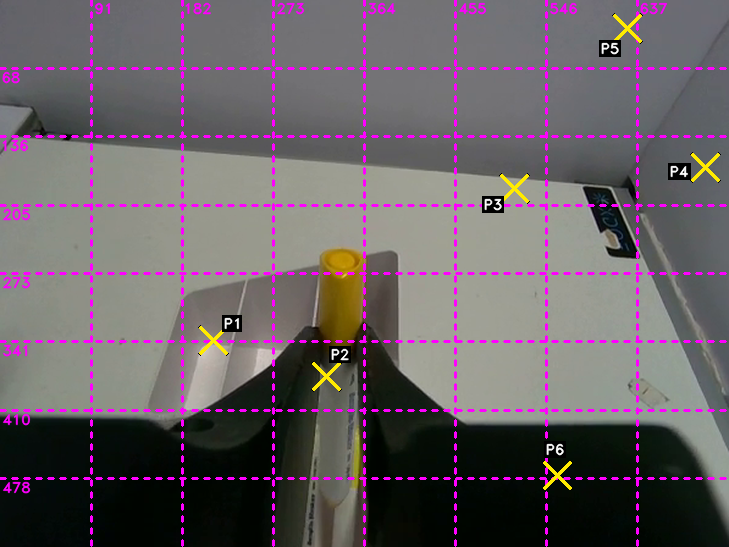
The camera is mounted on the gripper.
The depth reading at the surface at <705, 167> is 19 inches.
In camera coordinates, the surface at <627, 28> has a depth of 19 inches.
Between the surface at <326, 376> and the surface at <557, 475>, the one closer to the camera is the surface at <557, 475>.
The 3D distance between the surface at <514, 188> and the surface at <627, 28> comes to 7 inches.
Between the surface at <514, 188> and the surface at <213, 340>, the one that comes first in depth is the surface at <213, 340>.
